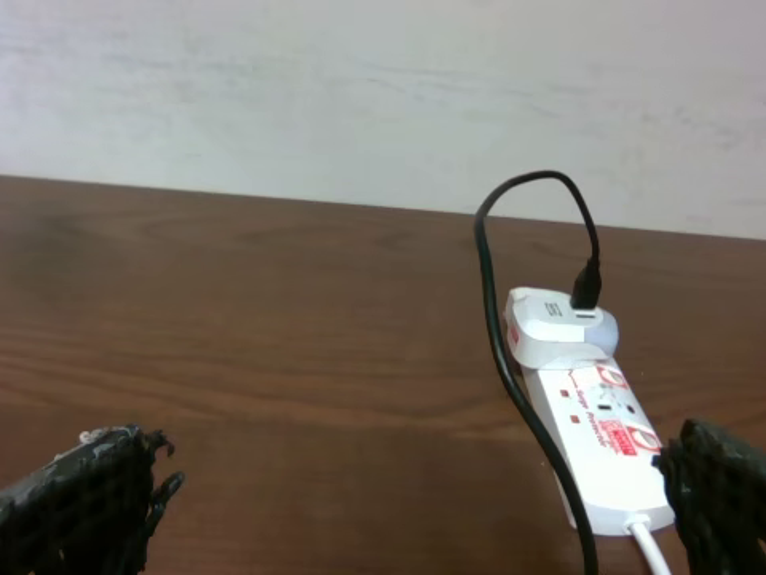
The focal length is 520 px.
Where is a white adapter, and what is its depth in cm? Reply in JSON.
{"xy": [562, 337], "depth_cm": 34.0}
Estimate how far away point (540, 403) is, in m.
0.340
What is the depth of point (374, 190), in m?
0.616
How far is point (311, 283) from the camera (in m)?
0.461
